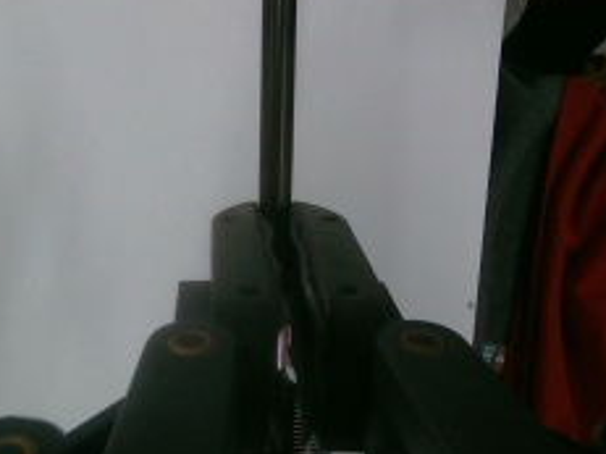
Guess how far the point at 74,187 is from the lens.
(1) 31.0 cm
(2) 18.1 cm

(2)

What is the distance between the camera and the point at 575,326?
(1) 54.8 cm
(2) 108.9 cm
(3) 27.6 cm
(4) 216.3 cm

(3)

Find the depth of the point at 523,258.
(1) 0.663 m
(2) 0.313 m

(2)

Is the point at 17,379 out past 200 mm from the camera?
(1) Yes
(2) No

(2)

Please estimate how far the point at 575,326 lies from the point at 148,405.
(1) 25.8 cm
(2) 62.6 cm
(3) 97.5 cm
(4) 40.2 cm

(1)

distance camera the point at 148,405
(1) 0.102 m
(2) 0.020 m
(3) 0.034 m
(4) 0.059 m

(4)

